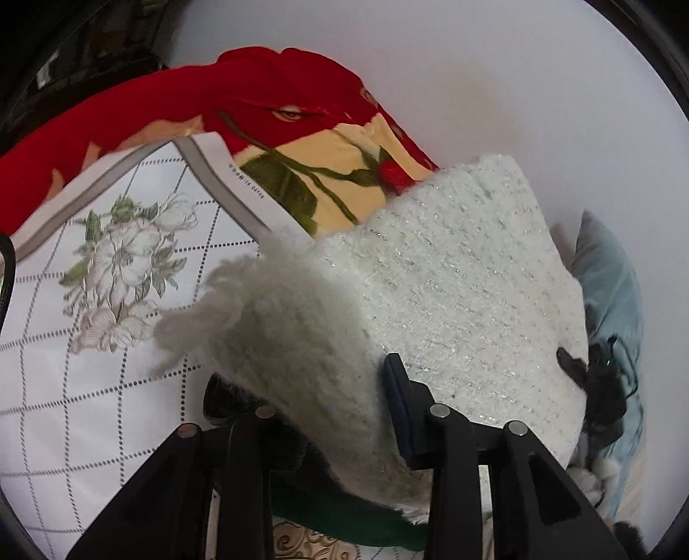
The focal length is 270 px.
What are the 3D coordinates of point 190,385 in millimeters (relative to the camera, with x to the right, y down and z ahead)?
(-138, 89, 200)

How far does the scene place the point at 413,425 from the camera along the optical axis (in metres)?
0.072

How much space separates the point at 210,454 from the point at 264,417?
0.075 feet

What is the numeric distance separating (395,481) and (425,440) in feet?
0.103

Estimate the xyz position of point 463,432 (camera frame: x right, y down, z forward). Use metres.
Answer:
(0.035, 0.042, 0.063)

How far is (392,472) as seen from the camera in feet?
0.267

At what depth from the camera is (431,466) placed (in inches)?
2.58

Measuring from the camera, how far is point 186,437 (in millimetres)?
60

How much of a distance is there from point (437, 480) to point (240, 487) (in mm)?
48

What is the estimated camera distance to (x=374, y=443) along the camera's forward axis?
0.274 ft

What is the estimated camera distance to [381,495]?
8.0 cm

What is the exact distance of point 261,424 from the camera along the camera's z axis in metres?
0.072

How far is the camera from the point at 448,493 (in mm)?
43

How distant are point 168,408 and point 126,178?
26.9cm
